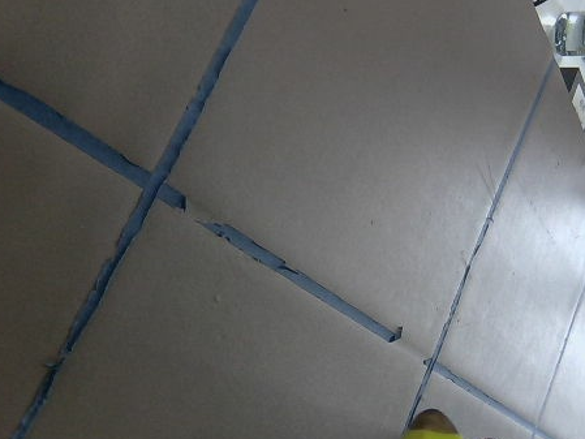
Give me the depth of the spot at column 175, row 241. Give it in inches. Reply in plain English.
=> About 15 in.
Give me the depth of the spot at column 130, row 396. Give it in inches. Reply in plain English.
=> About 14 in.
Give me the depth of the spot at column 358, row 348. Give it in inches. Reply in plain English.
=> About 21 in.
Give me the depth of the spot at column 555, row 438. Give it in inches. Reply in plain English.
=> About 39 in.
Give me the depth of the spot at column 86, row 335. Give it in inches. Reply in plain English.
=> About 13 in.
